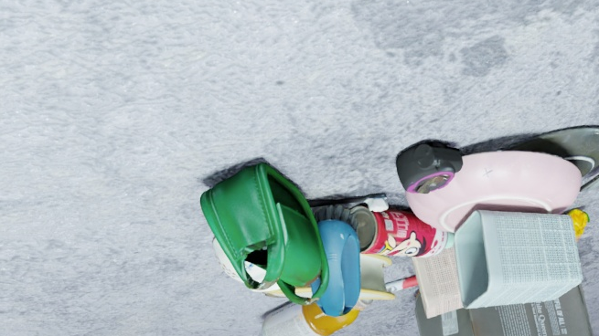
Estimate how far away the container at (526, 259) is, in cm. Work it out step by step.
Opposite edges: (456, 259), (579, 259)
Real span parallel to the image plane: about 13.3 cm
Span in pixels = 579 - 456 = 123 px
Focal length: about 840 px
Depth = focal length * real span / span in pixels = 840 * 13.3 / 123 = 90.8 cm
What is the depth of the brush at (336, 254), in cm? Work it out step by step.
Opposite edges: (337, 206), (340, 316)
Real span parallel to the image plane: about 11.6 cm
Span in pixels = sqrt((340 - 337)^2 + (316 - 206)^2) = 110 px
Depth = focal length * real span / span in pixels = 840 * 11.6 / 110 = 88.6 cm
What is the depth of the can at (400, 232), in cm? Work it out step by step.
Opposite edges: (354, 229), (448, 235)
Real span parallel to the image plane: about 10.8 cm
Span in pixels = sqrt((448 - 354)^2 + (235 - 229)^2) = 94 px
Depth = focal length * real span / span in pixels = 840 * 10.8 / 94 = 96.5 cm
